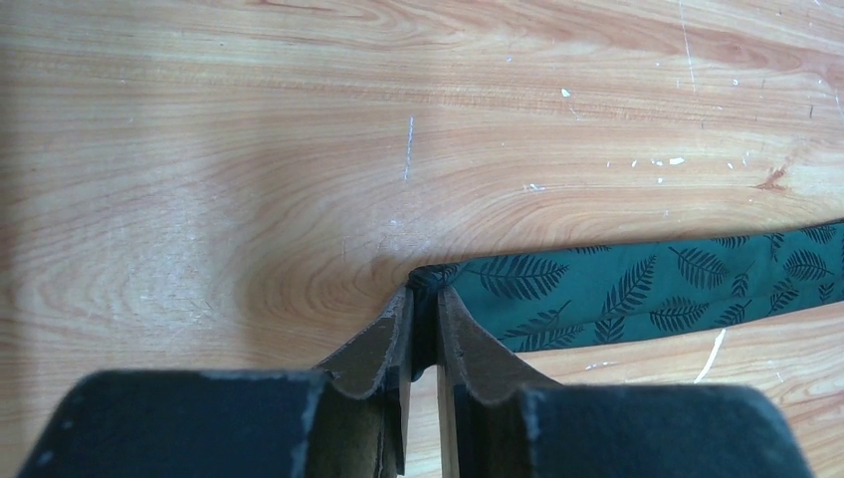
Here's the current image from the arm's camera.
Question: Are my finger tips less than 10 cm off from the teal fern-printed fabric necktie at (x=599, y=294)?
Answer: yes

